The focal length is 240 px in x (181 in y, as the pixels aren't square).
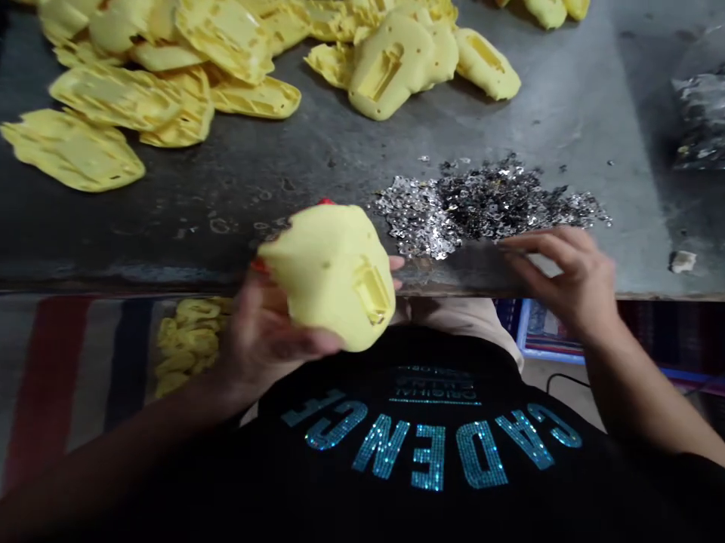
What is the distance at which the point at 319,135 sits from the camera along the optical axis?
29.4 cm

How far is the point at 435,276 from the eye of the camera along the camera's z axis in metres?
0.243

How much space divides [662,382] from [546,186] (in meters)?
0.302

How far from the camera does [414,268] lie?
0.248 m

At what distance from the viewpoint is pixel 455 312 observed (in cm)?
36.0

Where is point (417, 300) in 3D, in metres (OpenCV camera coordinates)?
(0.088, 0.063, 0.392)

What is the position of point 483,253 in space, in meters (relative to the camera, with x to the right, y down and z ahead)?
(0.130, -0.026, 0.243)

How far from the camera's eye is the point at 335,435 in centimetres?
15.3

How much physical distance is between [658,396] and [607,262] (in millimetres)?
169

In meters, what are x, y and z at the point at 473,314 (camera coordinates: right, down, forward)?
(0.173, 0.092, 0.356)

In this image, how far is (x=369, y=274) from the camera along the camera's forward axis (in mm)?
152

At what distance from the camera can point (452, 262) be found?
0.803 ft

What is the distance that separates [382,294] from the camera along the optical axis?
0.163 meters

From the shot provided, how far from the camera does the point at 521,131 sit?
271 mm
